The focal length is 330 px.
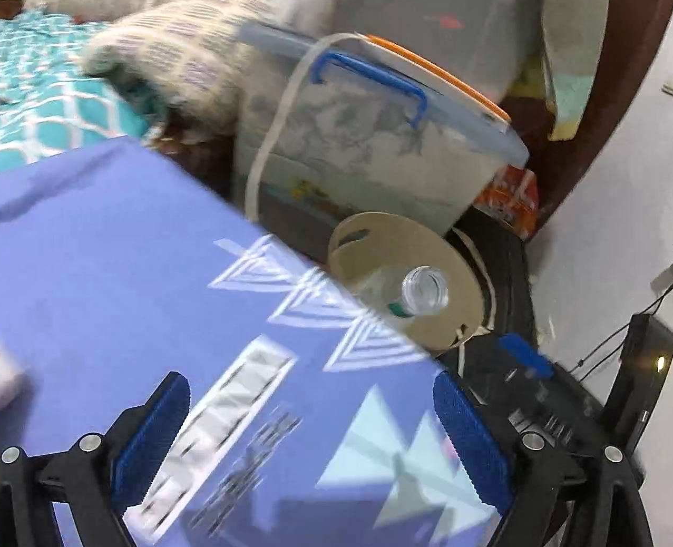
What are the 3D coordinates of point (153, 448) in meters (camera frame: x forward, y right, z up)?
(0.073, -0.053, -0.050)

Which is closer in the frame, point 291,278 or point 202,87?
point 291,278

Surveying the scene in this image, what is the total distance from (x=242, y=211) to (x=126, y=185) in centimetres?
31.8

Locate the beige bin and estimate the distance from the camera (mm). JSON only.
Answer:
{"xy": [459, 273], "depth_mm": 448}

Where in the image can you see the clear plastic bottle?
(420, 294)

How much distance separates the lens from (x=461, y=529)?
18.3 cm

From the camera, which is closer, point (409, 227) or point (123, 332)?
point (123, 332)

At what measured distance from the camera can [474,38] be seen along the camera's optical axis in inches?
13.67

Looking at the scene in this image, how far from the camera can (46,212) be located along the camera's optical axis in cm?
25.0

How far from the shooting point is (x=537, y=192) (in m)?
1.057

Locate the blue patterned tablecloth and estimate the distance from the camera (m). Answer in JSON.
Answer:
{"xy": [75, 273], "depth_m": 0.221}

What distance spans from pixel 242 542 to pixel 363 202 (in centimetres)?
47.3

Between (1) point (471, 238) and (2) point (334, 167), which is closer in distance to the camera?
(2) point (334, 167)

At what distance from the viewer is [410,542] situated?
6.66 inches

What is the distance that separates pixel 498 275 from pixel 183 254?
78.7 cm

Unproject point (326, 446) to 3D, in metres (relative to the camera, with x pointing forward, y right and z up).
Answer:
(0.205, -0.006, -0.122)

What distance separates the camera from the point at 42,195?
0.261m

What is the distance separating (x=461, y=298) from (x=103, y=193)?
0.485 m

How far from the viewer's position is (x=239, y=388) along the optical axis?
0.213 metres

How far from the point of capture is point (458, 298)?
0.440m
